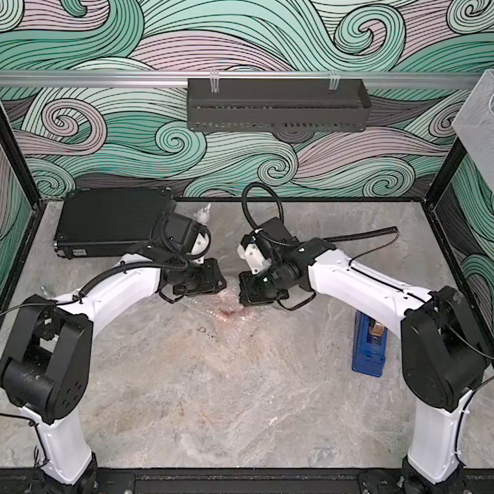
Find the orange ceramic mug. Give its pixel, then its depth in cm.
(225, 312), 88.2 cm
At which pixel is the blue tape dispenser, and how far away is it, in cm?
(368, 356), 85.8 cm
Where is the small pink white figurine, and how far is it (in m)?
(202, 215), 1.098 m
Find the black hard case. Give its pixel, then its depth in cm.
(98, 215), 113.4 cm
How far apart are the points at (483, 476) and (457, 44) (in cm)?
89.1
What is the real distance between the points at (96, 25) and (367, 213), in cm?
85.6
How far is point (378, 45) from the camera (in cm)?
93.1
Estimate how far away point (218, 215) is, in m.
1.189
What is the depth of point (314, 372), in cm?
90.4
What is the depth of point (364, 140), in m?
1.125
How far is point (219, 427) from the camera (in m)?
0.830
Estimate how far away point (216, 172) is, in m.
1.207
